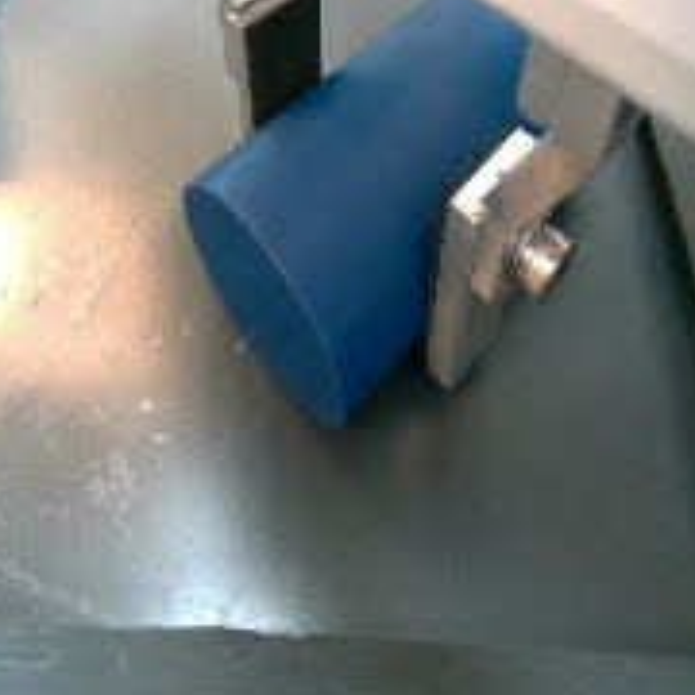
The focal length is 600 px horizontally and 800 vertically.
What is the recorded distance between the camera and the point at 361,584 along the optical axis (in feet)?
0.401

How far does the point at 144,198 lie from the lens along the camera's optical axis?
162 millimetres

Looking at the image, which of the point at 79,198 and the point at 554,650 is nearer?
the point at 554,650

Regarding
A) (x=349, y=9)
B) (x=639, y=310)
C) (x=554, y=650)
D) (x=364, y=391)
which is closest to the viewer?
(x=554, y=650)

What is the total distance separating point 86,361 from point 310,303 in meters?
0.060

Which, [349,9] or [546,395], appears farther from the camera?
[349,9]

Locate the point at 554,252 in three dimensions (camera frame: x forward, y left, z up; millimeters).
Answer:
(109, -37, 13)

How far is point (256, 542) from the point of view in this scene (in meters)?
0.125

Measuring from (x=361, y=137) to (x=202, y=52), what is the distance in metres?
0.082

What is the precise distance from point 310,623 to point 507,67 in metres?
0.107

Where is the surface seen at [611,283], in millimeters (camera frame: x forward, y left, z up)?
(157, -68, 12)

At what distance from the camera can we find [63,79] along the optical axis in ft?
0.592

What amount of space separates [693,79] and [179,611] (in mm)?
108

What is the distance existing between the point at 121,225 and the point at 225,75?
0.168 feet

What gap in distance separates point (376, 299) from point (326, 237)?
0.014m

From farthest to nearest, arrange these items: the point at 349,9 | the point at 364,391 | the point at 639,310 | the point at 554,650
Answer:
the point at 349,9
the point at 639,310
the point at 364,391
the point at 554,650

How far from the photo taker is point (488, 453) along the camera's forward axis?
0.136m

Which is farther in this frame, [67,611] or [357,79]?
[357,79]

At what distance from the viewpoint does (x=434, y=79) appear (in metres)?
0.143

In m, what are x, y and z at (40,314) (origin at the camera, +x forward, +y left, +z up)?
(0.146, 0.075, 0.006)

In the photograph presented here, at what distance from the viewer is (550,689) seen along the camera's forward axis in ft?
0.326

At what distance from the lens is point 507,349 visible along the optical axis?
0.483 ft

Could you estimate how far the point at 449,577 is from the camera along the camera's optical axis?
0.124 metres
